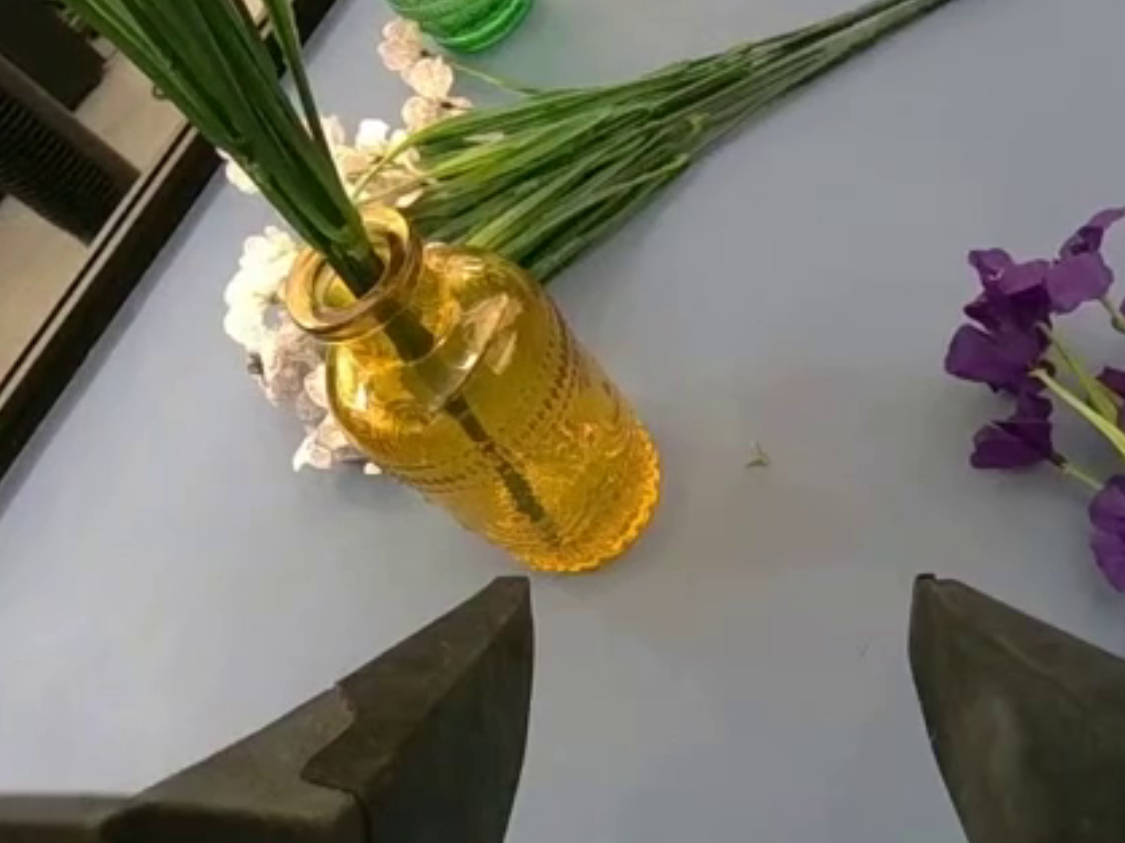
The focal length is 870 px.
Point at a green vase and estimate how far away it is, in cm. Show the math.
Location: (461, 17)
Endpoints: (394, 9), (528, 9)
Size in pixels = 528 - 394 = 134 px
Actual size ≈ 6.2 cm
Depth = focal length × actual size / size in pixels = 870 × 6.2 / 134 = 40.3 cm
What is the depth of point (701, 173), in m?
0.338
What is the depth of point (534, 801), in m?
0.260
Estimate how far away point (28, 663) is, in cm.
35.3
